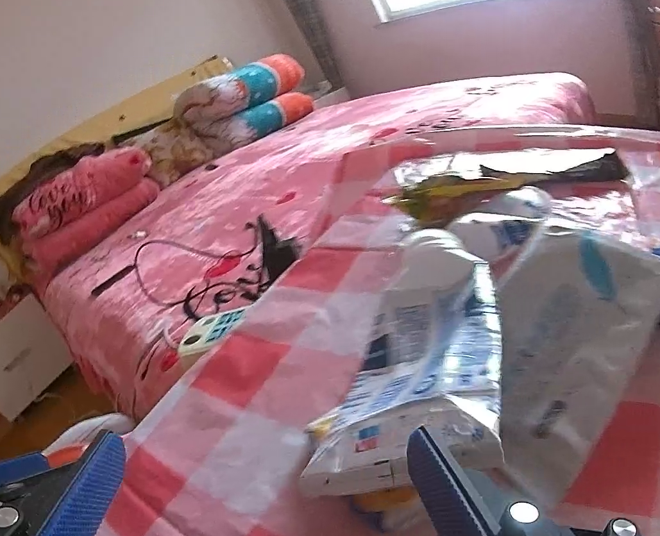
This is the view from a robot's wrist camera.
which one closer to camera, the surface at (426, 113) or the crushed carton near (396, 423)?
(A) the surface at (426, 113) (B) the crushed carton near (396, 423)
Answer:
(B) the crushed carton near (396, 423)
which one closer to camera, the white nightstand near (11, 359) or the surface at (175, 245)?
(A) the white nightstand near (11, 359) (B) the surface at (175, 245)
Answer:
(B) the surface at (175, 245)
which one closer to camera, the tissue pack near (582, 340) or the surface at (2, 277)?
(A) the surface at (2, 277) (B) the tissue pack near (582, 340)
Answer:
(B) the tissue pack near (582, 340)
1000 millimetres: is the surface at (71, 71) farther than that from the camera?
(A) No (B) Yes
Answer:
(B) Yes
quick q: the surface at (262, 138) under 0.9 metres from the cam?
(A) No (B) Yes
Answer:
(A) No
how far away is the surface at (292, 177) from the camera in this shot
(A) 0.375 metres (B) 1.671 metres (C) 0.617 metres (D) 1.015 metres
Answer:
(D) 1.015 metres
